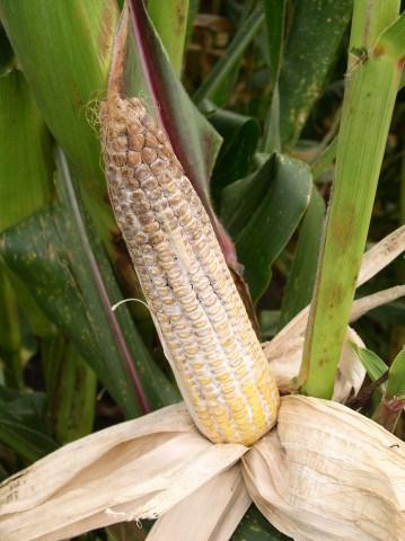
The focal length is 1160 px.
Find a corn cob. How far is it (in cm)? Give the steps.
Pixel: (185, 281)
Edge pixels: (114, 95), (249, 443)
Apparent size = √((249 − 114)² + (443 − 95)²) = 373 px
Real size ≈ 18.0 cm
Depth = focal length × real size / apparent size = 1160 × 18.0 / 373 = 56.0 cm
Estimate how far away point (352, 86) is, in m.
0.511
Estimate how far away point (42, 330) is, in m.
0.824
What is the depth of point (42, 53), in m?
0.582
